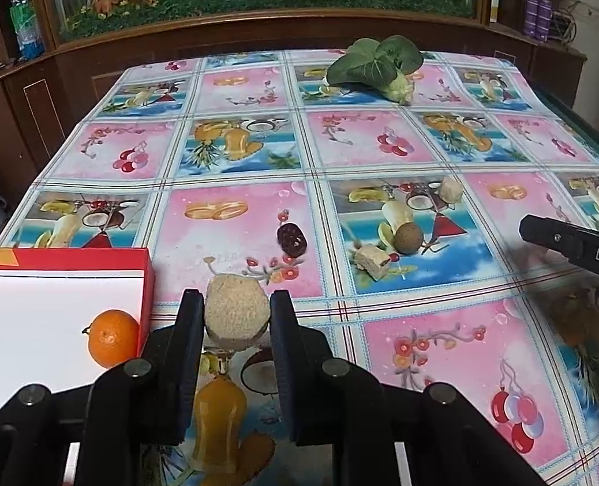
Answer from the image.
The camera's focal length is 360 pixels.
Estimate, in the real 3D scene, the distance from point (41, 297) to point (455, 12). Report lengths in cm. 155.6 centimeters
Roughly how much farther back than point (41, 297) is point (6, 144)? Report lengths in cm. 83.1 centimeters
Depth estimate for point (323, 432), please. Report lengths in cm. 7.1 centimeters
